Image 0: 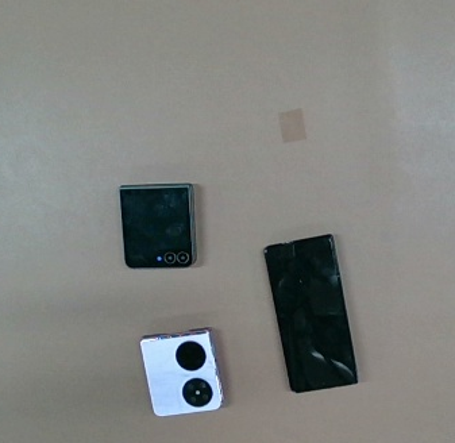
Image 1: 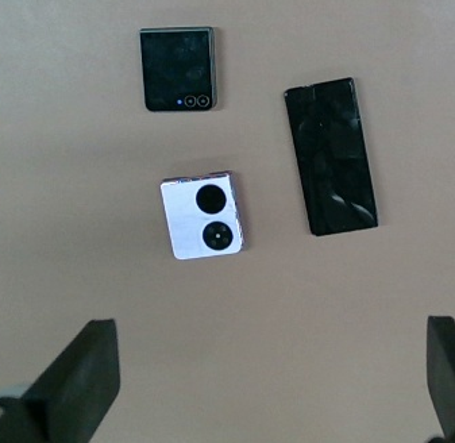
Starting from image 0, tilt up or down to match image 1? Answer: down
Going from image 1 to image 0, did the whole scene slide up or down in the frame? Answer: down
